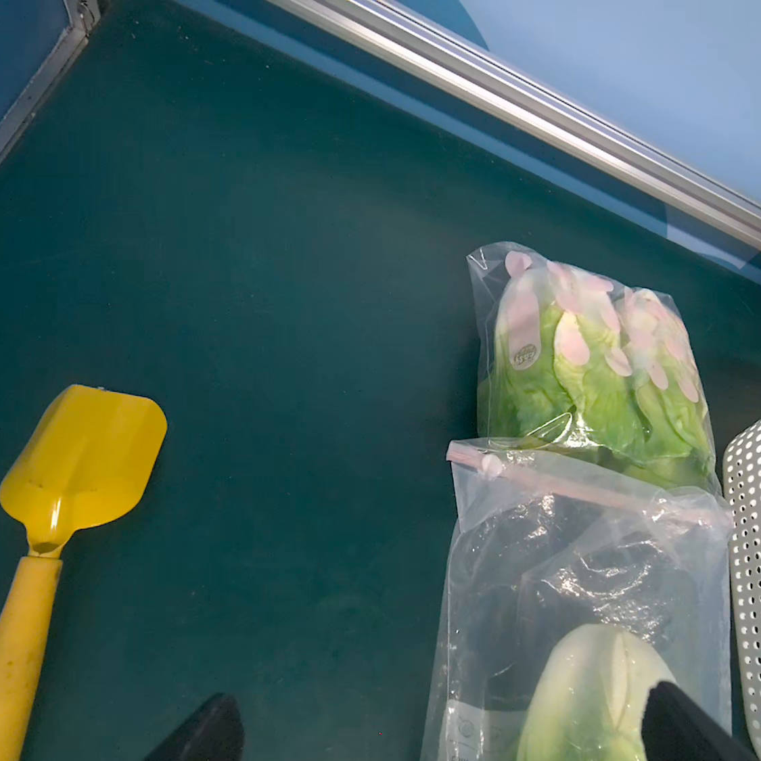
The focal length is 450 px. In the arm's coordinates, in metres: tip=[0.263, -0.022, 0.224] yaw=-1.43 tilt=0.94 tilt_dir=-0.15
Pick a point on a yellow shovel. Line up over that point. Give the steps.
Yellow shovel: pixel (79, 457)
Spot straight below the gripper: (313, 672)
Error right in the picture ~ -0.135 m
Error up in the picture ~ 0.098 m
Picture right, in the arm's axes = (cos(yaw), sin(yaw)) = (cos(-1.43), sin(-1.43)) = (0.140, -0.990)
Picture up, in the arm's axes = (-sin(yaw), cos(yaw)) = (0.990, 0.140)
Move = error right * picture right + error up * picture up = -0.135 * (0.140, -0.990) + 0.098 * (0.990, 0.140) = (0.078, 0.147) m
Target = tip + move = (0.263, -0.022) + (0.078, 0.147) = (0.341, 0.125) m
Distance to move = sqrt(0.078**2 + 0.147**2) = 0.166 m
Already lined up (within 0.02 m)? 0.166 >= 0.02, so no
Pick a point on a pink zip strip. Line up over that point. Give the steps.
Pink zip strip: pixel (568, 488)
Spot straight below the gripper: (313, 672)
Error right in the picture ~ 0.146 m
Error up in the picture ~ 0.102 m
Picture right, in the arm's axes = (cos(yaw), sin(yaw)) = (cos(-1.43), sin(-1.43)) = (0.140, -0.990)
Picture up, in the arm's axes = (-sin(yaw), cos(yaw)) = (0.990, 0.140)
Move = error right * picture right + error up * picture up = 0.146 * (0.140, -0.990) + 0.102 * (0.990, 0.140) = (0.121, -0.130) m
Target = tip + move = (0.263, -0.022) + (0.121, -0.130) = (0.384, -0.152) m
Distance to move = sqrt(0.121**2 + (-0.130)**2) = 0.178 m
Already lined up (within 0.02 m)? 0.178 >= 0.02, so no
